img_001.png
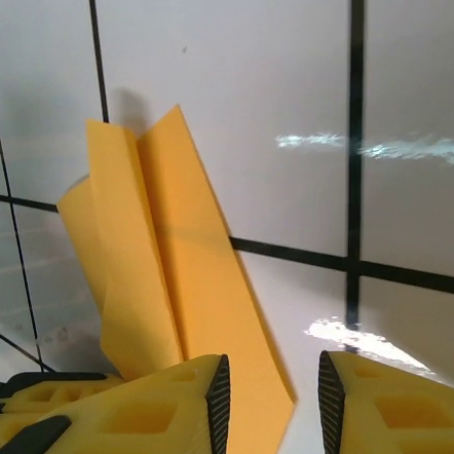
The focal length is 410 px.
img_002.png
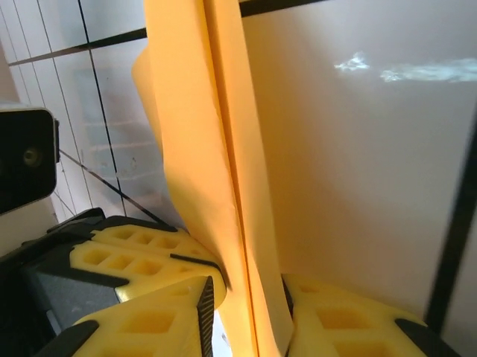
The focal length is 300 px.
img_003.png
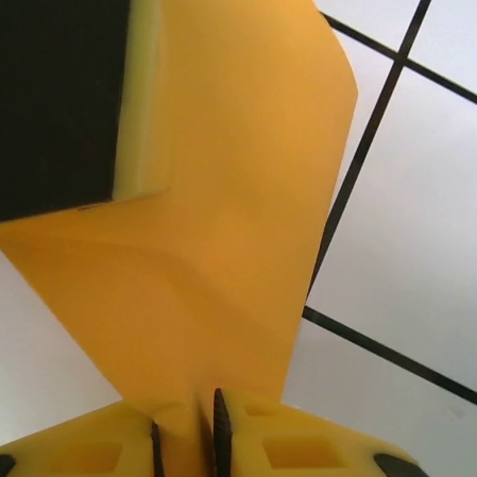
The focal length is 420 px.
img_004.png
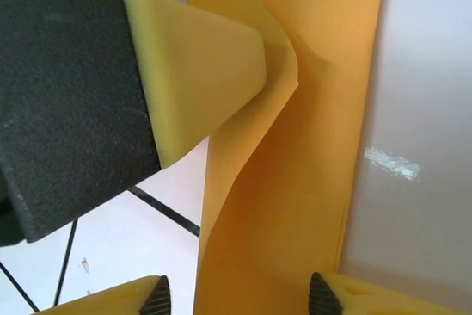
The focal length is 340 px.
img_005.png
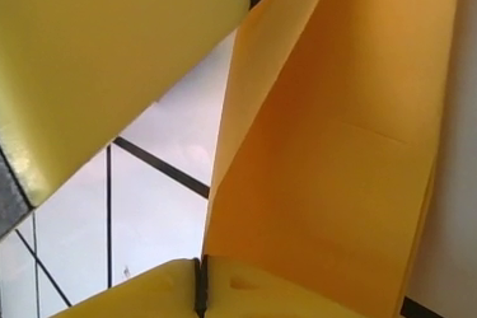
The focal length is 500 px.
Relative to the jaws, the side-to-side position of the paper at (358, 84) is 28 mm to the right.
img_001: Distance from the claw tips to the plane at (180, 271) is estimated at 61 mm.
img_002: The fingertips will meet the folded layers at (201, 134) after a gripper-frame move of 14 mm to the left, 44 mm up and 24 mm forward.
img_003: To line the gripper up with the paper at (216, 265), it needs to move 7 mm to the right.
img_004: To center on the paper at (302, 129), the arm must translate right.
